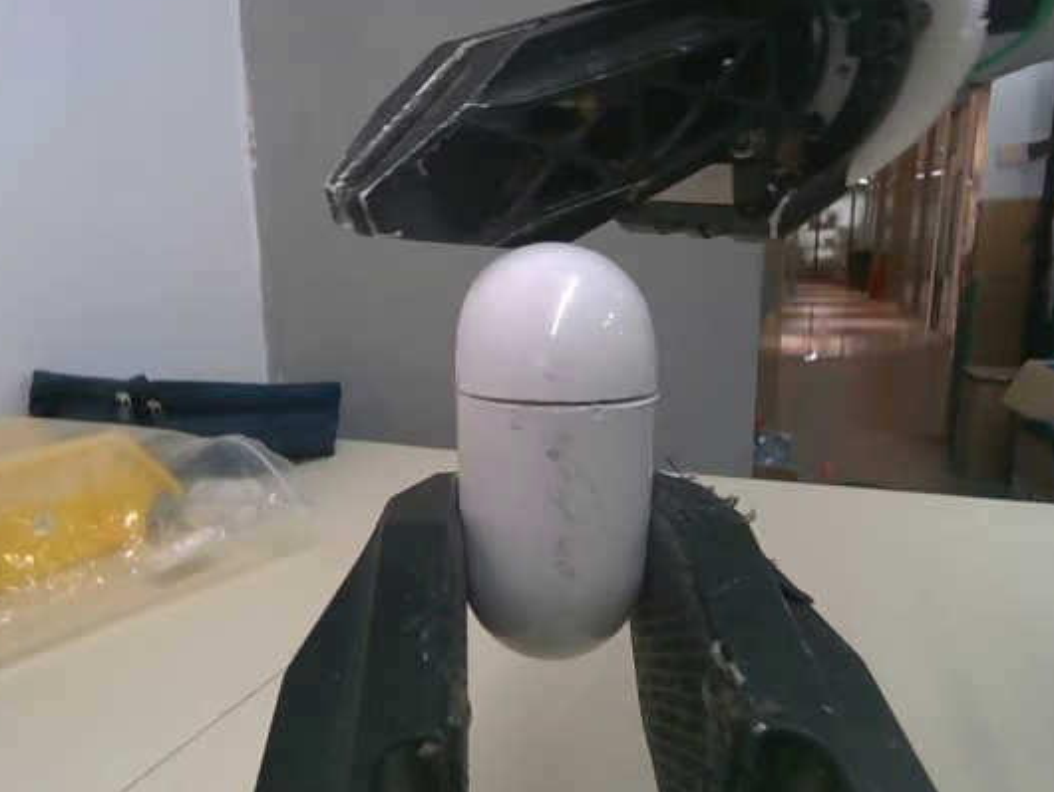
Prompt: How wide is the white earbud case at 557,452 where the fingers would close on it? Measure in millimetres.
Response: Around 20 millimetres across.

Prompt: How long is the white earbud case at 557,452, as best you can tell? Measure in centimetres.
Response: It comes to about 4.4 centimetres.

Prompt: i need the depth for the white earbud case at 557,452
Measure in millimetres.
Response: Estimated at 75 millimetres.

